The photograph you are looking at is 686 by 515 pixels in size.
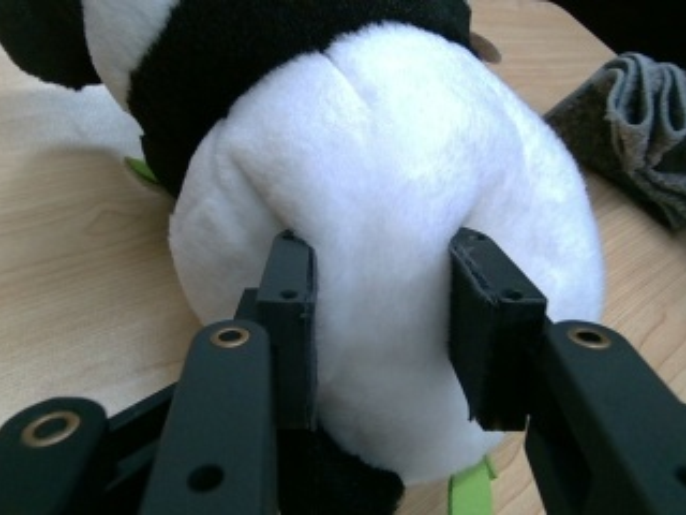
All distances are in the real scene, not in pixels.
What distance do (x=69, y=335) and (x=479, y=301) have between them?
135 mm

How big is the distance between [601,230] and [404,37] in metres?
0.266

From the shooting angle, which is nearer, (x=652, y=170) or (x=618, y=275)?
(x=618, y=275)

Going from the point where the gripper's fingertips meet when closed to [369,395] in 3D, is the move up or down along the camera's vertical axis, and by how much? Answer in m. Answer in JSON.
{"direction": "down", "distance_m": 0.028}

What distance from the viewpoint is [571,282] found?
4.48 inches

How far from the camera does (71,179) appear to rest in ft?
0.604

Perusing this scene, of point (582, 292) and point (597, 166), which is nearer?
point (582, 292)

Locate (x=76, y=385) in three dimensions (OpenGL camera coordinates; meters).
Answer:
(-0.083, -0.040, -0.143)

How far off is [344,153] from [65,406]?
2.45 inches

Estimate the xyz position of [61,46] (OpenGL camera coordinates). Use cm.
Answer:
(-9.2, 6.9, -14.9)

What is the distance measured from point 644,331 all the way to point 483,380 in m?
0.240

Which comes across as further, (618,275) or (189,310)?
(618,275)

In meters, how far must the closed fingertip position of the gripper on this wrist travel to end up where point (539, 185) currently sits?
0.045

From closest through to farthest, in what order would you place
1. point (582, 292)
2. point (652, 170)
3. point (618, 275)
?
point (582, 292)
point (618, 275)
point (652, 170)

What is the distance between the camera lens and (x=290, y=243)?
9.2 cm

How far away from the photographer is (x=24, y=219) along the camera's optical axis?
6.57 inches

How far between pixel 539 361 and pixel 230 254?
0.064m

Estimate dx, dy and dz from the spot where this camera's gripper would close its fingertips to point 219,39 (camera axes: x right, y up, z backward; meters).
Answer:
(-0.038, 0.056, -0.002)

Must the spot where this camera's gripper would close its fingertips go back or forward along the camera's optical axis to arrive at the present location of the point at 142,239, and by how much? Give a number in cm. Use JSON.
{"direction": "forward", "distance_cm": 6.9}

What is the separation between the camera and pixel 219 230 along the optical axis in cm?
10.0

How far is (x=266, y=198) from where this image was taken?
95mm

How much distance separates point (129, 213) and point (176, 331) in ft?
0.182

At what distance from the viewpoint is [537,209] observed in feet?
0.369

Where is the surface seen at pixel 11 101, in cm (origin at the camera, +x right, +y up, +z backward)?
(-14.2, 6.7, -19.4)

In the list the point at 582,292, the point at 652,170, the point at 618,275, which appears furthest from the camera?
the point at 652,170

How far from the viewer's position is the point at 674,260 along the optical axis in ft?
1.076

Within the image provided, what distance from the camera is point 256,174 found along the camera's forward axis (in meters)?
0.094
